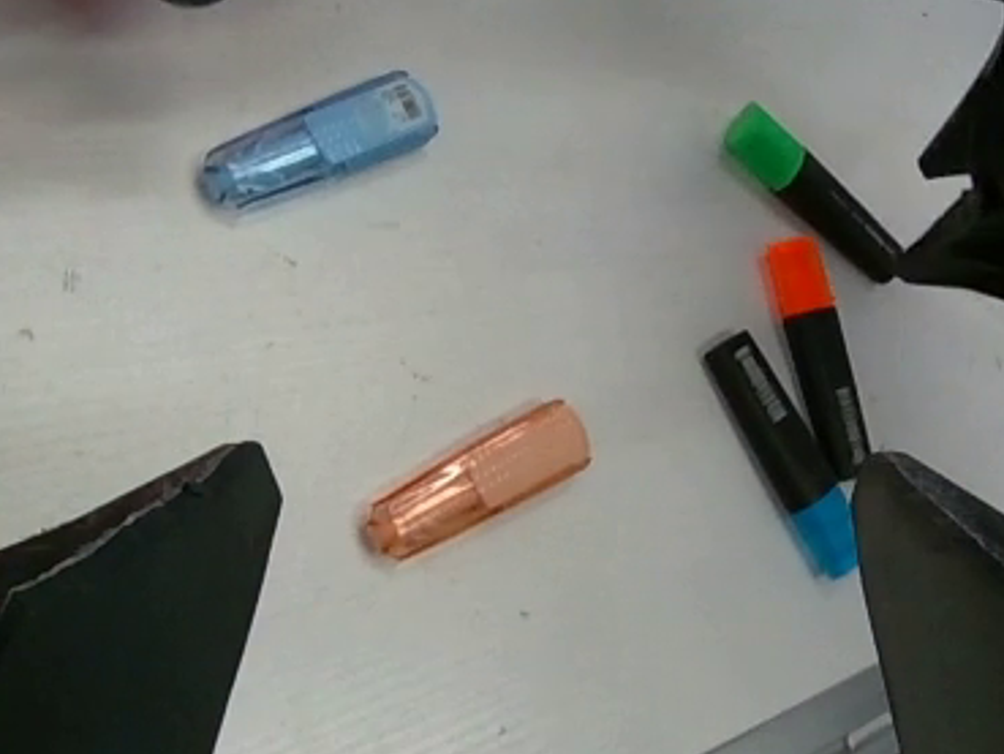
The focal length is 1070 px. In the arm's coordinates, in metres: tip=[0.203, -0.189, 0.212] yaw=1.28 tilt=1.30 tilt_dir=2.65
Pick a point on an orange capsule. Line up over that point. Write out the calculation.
Orange capsule: pixel (477, 480)
Spot straight below the gripper: (180, 608)
Offset right in the image ≈ 0.084 m
Offset up in the image ≈ 0.045 m
Image right, in the arm's axes = (cos(yaw), sin(yaw)) = (cos(1.28), sin(1.28)) = (0.287, 0.958)
Image up, in the arm's axes = (-sin(yaw), cos(yaw)) = (-0.958, 0.287)
Move = offset right · image right + offset up · image up = 0.084 · (0.287, 0.958) + 0.045 · (-0.958, 0.287) = (-0.019, 0.093) m
New position = tip + move = (0.203, -0.189) + (-0.019, 0.093) = (0.184, -0.096) m
Distance to move = √((-0.019)² + 0.093²) = 0.095 m
Lined up to begin with (within 0.02 m)? 0.095 ≥ 0.02, so no
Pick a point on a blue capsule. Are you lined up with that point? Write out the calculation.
Blue capsule: pixel (319, 142)
Spot straight below the gripper: (180, 608)
Offset right in the image ≈ 0.018 m
Offset up in the image ≈ 0.147 m
Image right, in the arm's axes = (cos(yaw), sin(yaw)) = (cos(1.28), sin(1.28)) = (0.287, 0.958)
Image up, in the arm's axes = (-sin(yaw), cos(yaw)) = (-0.958, 0.287)
Move = offset right · image right + offset up · image up = 0.018 · (0.287, 0.958) + 0.147 · (-0.958, 0.287) = (-0.136, 0.059) m
New position = tip + move = (0.203, -0.189) + (-0.136, 0.059) = (0.067, -0.130) m
Distance to move = √((-0.136)² + 0.059²) = 0.148 m
Lined up (within 0.02 m)? 0.148 ≥ 0.02, so no
